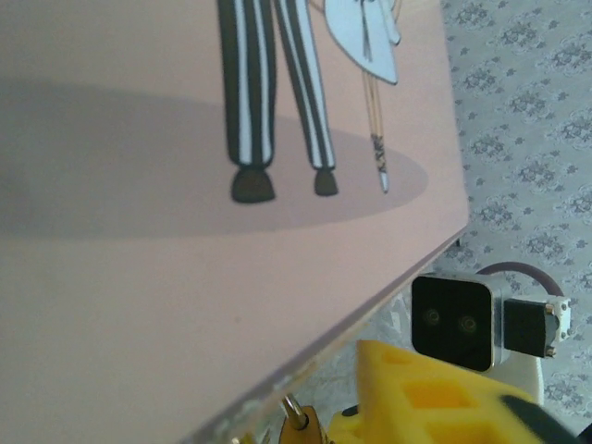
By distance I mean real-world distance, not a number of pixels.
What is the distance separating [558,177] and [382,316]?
1.418ft

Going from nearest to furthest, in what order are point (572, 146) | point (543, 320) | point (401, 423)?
1. point (401, 423)
2. point (543, 320)
3. point (572, 146)

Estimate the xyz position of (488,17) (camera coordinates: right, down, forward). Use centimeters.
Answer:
(32.1, -35.0, 61.1)

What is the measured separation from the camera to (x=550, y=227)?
1.866 ft

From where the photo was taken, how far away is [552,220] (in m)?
0.568

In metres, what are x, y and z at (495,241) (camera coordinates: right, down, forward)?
(0.328, 0.032, 0.607)

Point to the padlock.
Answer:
[302, 427]

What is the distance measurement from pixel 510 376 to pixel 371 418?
13.4 cm

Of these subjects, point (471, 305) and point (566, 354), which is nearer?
point (471, 305)

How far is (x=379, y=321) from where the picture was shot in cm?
32.7

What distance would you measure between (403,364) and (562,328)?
0.147 m

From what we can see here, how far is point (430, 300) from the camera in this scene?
0.597 feet

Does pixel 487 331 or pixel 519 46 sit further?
pixel 519 46

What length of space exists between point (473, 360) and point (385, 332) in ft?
0.570

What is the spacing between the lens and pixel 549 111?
57.0 cm

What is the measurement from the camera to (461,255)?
0.633 metres

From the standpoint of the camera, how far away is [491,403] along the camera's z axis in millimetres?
59

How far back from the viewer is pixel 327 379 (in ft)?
0.755
